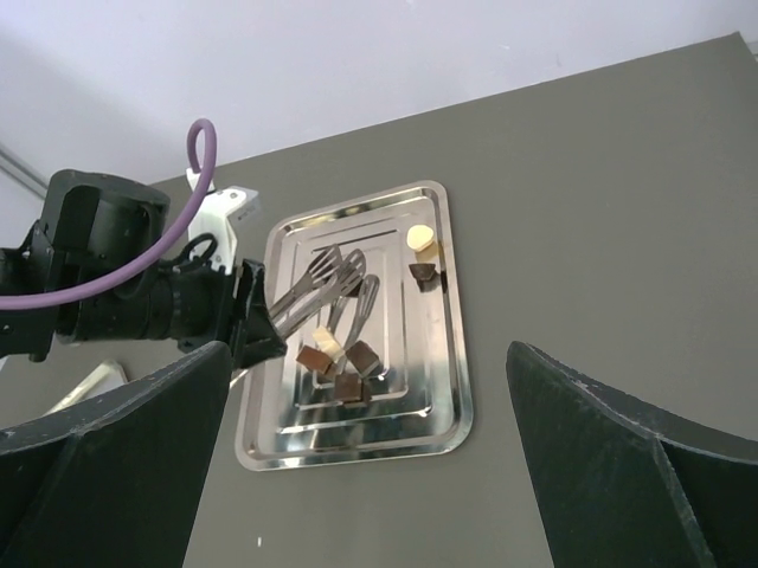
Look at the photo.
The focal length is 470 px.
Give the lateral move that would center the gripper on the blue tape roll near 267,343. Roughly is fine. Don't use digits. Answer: no blue tape roll visible
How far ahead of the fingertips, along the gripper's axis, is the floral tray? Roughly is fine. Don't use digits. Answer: not in frame
Locate a steel tray with one point. Answer: 456,355
